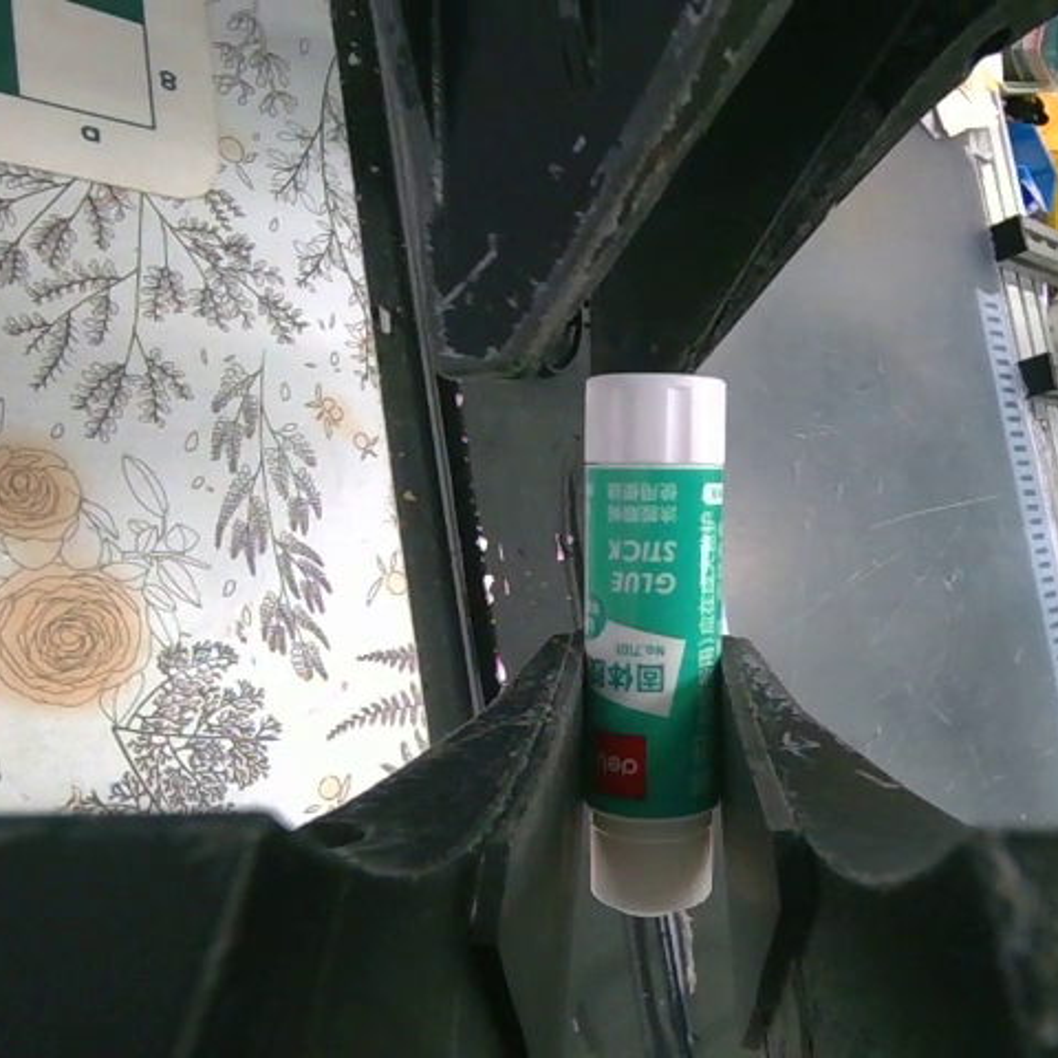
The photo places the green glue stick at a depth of twelve centimetres.
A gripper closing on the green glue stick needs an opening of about two centimetres.
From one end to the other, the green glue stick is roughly seven centimetres.
